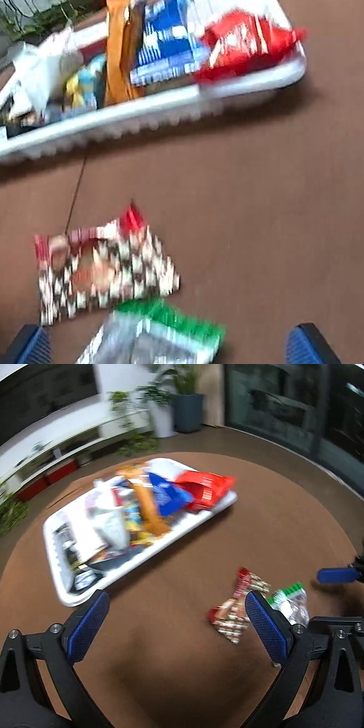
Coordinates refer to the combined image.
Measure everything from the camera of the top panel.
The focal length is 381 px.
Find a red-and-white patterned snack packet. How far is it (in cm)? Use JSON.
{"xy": [105, 273], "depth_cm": 17.1}
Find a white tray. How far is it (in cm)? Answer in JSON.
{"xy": [141, 115], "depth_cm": 22.6}
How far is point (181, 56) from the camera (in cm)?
23.0
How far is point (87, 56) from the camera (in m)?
0.27
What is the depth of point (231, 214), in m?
0.18
